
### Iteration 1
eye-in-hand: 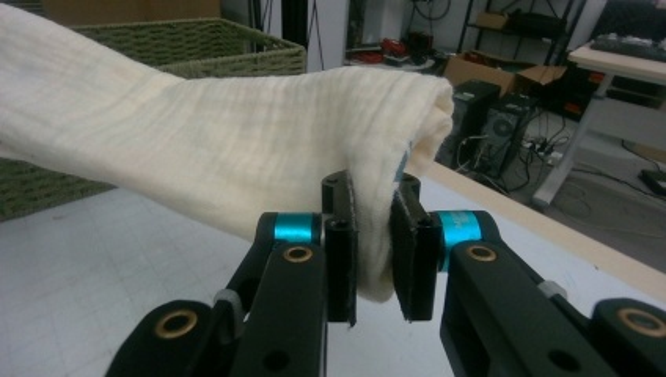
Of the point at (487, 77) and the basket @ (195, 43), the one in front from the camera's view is the basket @ (195, 43).
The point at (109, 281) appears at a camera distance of 27 cm.
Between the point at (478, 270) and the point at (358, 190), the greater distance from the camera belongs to the point at (358, 190).
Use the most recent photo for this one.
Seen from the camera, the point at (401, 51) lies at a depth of 286 cm.

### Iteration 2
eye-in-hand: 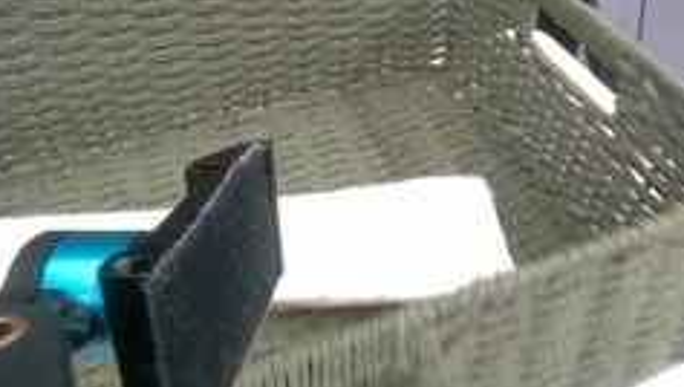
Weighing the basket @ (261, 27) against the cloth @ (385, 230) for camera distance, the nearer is the cloth.
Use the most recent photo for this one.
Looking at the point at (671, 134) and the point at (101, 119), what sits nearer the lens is the point at (671, 134).

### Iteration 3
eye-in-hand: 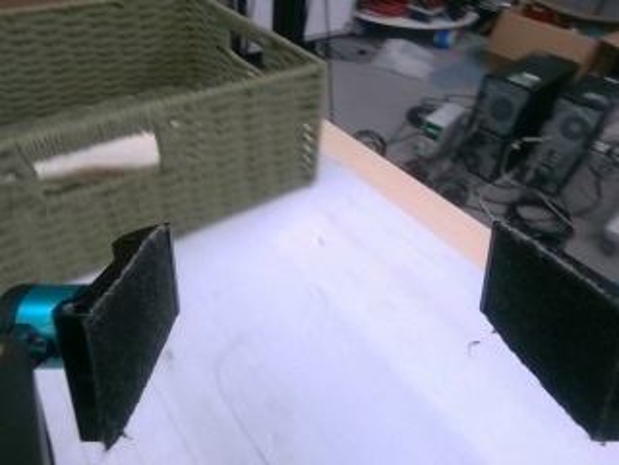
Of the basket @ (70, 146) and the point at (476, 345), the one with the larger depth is the point at (476, 345).
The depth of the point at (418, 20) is 260 cm.
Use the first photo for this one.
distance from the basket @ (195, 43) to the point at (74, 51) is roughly 46 cm
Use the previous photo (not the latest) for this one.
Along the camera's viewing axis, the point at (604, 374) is 26 cm out.
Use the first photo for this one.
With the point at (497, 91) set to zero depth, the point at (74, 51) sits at -155 cm.
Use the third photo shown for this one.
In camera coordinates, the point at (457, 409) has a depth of 27 cm.
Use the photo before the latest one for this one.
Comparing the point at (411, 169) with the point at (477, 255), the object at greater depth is the point at (411, 169).
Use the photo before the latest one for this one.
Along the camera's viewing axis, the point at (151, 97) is 39 cm out.
